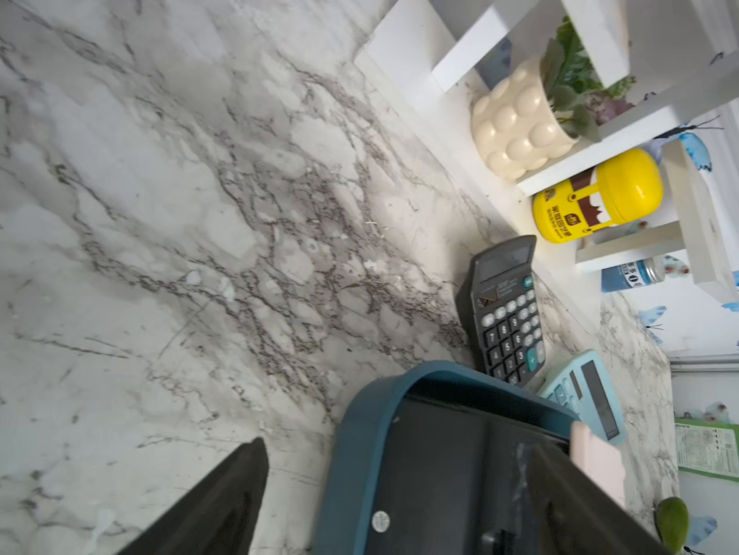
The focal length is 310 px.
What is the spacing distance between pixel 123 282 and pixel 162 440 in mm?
77

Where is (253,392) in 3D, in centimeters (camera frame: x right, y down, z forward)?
(-6.7, 6.4, 18.9)

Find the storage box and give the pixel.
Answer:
[356,461]

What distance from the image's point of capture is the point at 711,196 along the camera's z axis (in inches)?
15.75

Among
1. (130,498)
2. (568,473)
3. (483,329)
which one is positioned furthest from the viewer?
(483,329)

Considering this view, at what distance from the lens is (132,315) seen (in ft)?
0.552

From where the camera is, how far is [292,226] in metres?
0.224

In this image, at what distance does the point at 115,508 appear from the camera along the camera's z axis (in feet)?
0.492

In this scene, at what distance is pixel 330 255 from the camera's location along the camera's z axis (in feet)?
0.775

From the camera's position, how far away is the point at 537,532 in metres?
0.083

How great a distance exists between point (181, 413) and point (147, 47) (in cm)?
19.9

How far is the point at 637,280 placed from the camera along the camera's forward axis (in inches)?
18.02

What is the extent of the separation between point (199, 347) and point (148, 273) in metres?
0.045

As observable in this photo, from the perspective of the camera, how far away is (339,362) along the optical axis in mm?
222

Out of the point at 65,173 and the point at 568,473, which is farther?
the point at 65,173

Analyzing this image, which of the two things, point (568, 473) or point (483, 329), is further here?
point (483, 329)

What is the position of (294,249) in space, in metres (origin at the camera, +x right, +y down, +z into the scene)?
(-0.051, -0.018, 0.222)

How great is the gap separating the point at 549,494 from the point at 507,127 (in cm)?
31.7
